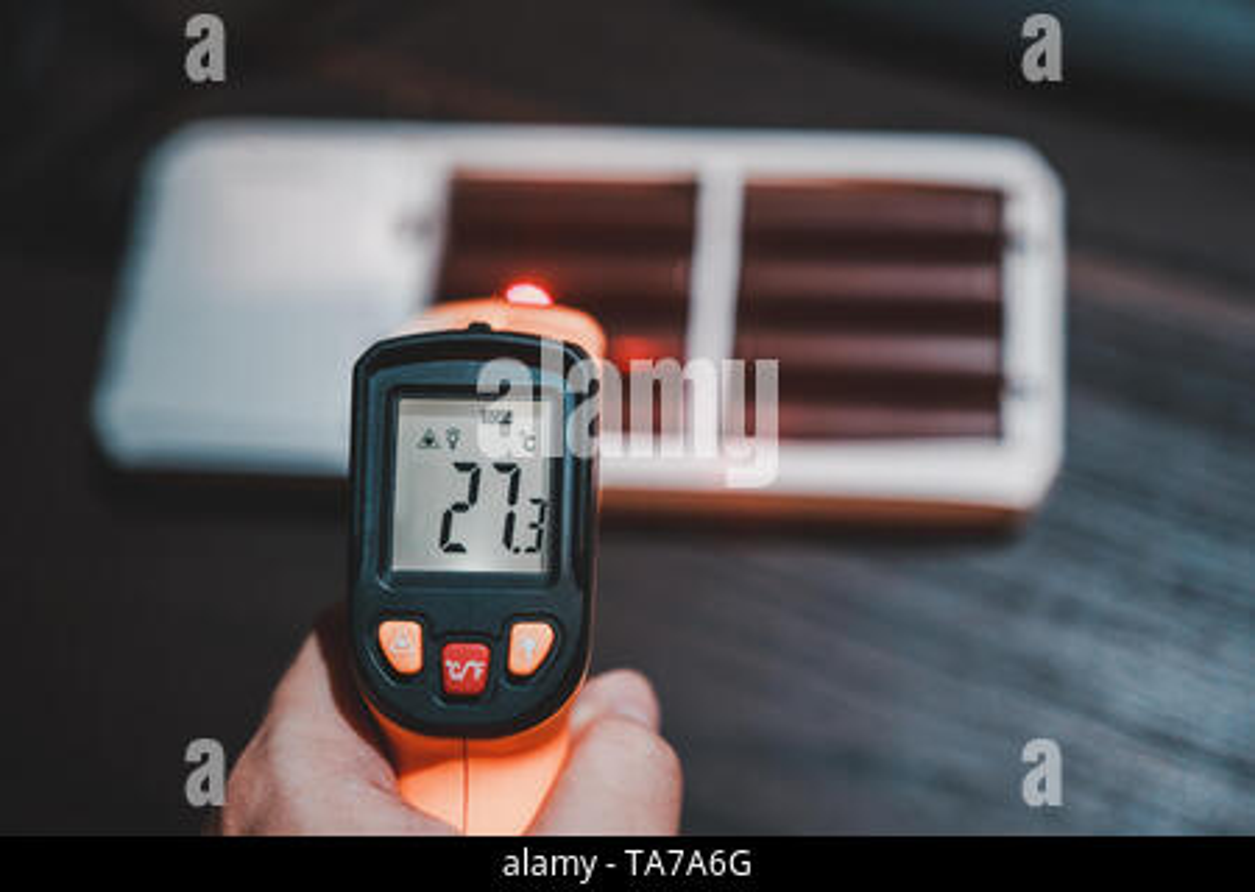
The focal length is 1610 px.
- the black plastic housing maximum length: 2.7 in
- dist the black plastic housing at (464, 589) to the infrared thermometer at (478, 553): 0.3 in
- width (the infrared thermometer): 1.6 in
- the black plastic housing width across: 1.7 in
